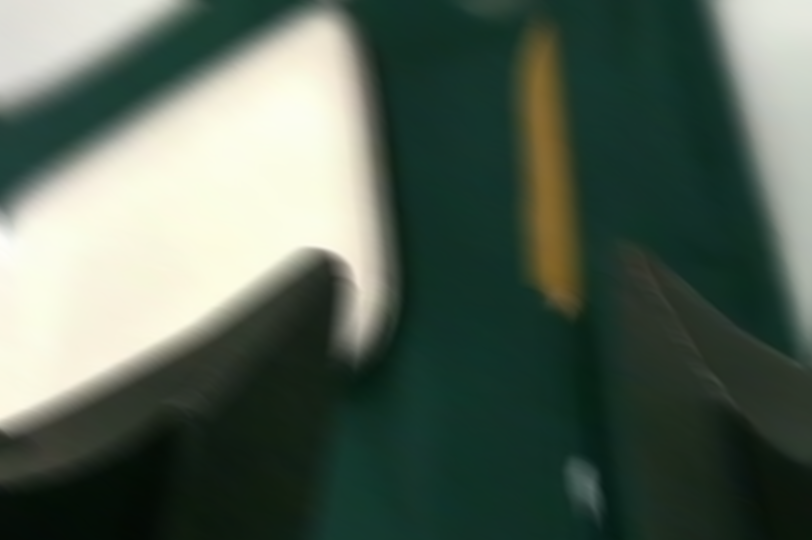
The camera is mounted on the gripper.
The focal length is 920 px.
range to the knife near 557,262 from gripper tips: 0.17 m
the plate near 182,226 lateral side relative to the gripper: left
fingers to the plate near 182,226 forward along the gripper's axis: 0.17 m
